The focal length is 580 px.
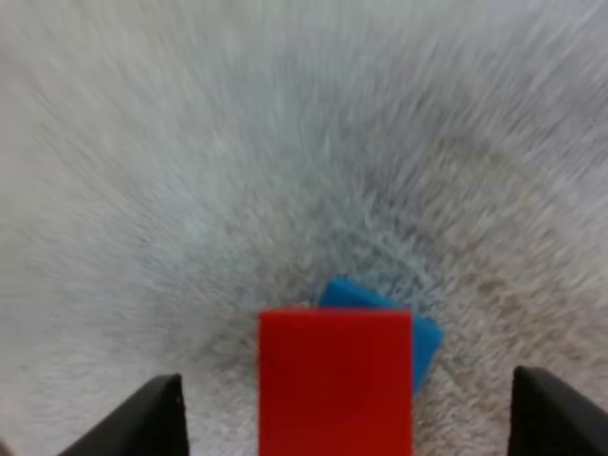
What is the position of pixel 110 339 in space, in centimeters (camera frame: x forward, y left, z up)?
(23.0, 7.9, -4.0)

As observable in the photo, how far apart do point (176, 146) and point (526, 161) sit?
0.430 feet

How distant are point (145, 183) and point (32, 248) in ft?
0.176

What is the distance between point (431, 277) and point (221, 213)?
8.3 centimetres

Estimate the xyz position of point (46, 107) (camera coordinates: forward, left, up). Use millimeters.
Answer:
(234, 106, 52)

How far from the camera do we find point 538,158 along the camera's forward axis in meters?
0.207

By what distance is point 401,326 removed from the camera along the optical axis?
0.137 meters

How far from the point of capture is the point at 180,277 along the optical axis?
226 mm

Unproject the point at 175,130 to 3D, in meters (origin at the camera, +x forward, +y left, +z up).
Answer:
(0.226, 0.053, 0.042)

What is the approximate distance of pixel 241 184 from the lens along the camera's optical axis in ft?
0.731

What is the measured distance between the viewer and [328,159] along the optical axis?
0.218 metres

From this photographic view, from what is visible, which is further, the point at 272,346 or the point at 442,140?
the point at 442,140

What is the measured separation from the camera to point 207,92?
224 millimetres

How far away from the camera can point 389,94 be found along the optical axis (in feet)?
0.704

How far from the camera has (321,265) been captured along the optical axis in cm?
21.9

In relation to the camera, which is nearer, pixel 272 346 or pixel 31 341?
pixel 272 346

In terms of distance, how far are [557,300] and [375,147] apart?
0.085 meters

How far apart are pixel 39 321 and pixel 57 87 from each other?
94mm

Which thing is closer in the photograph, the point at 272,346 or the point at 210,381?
the point at 272,346

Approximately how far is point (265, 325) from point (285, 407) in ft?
0.066

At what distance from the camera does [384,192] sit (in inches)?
8.47
